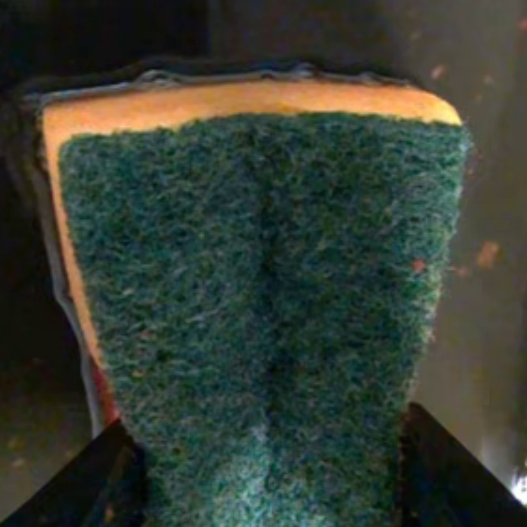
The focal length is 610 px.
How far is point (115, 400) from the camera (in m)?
0.078
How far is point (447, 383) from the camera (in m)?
0.119
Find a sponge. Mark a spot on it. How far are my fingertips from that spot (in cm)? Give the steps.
Where the fingertips would meet: pixel (271, 434), depth ≈ 9.5 cm
Sponge: pixel (257, 195), depth ≈ 7.6 cm
Forward = object depth − fingertip depth = 7.6 − 9.5 = -1.9 cm
Right of the fingertips ≈ -0.1 cm
Down from the fingertips ≈ -3.7 cm
Straight-line distance = √(forward² + right² + down²) = √((-1.9)² + (-0.1)² + (-3.7)²) = 4.2 cm
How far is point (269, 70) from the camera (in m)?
0.097
